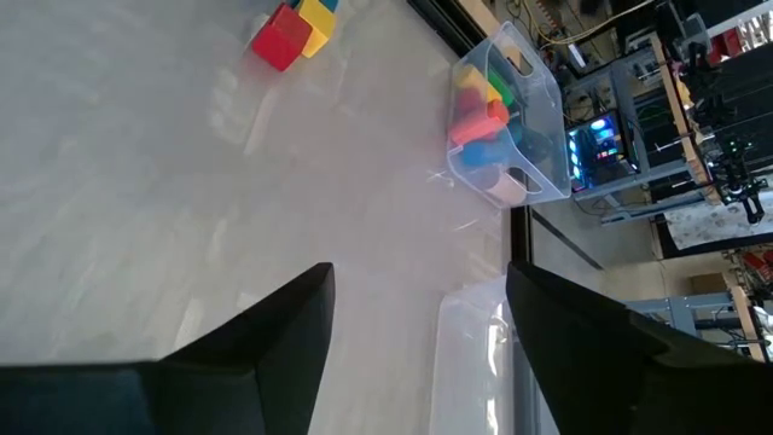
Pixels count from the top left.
need to line the fingers up with the yellow block seen at x=471, y=79, which way, left or right?
[A] right
[B] left
Answer: A
From the wrist camera, does the red block seen at x=280, y=40 show up left or right of the gripper?
[A] right
[B] left
Answer: B
With 17 centimeters more along my pointing direction, would I still be short of the yellow block seen at x=471, y=79?
[A] Yes
[B] No
Answer: A
The yellow block seen at x=471, y=79 relative to the end effector axis, up/down, as seen from the wrist camera?
[A] 4.7 centimeters down
[B] 4.7 centimeters up
Answer: B
What's the camera depth reading for the red block seen at x=280, y=40?
[A] 28.4 centimeters
[B] 11.3 centimeters
[C] 18.0 centimeters
Answer: A
